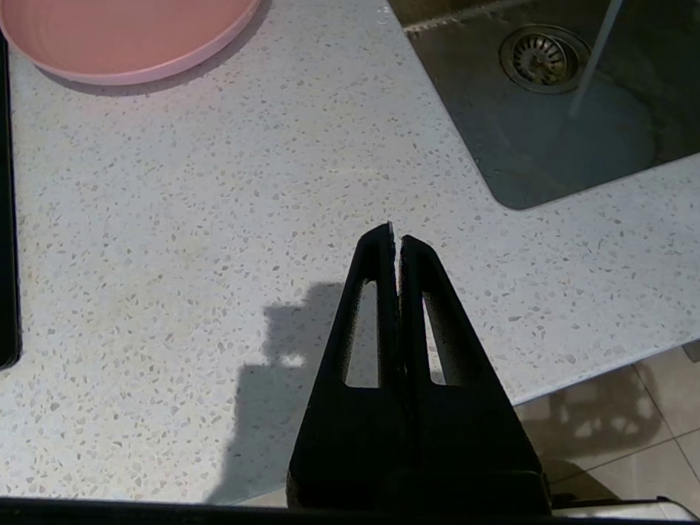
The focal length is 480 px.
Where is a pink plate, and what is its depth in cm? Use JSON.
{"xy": [108, 37], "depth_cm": 35.7}
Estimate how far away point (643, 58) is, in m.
0.612
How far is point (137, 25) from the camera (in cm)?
36.4
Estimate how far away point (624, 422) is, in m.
1.009
